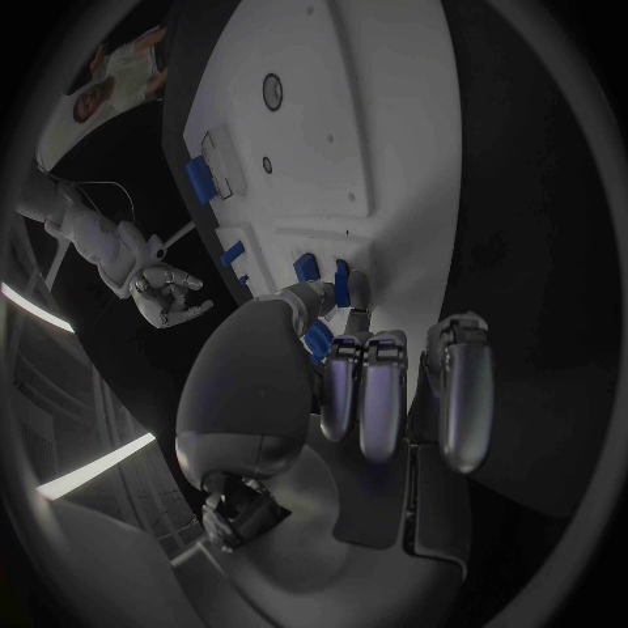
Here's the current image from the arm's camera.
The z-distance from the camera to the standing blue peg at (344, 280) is 13 centimetres.
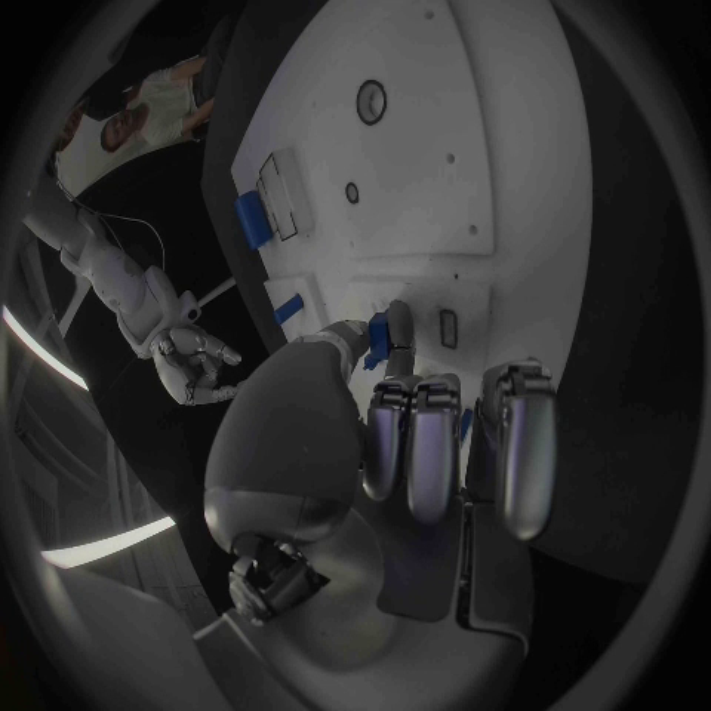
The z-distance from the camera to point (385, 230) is 12 centimetres.
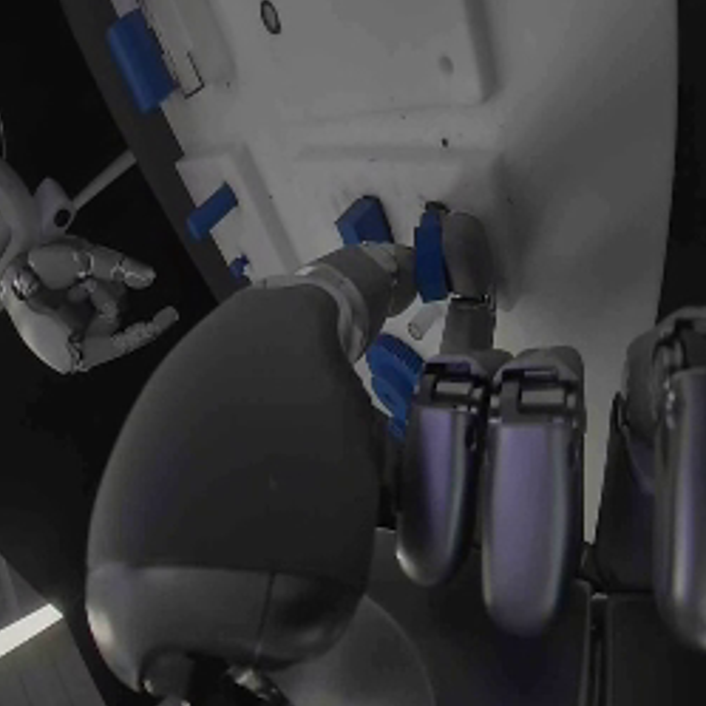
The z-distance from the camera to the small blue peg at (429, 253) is 13 centimetres.
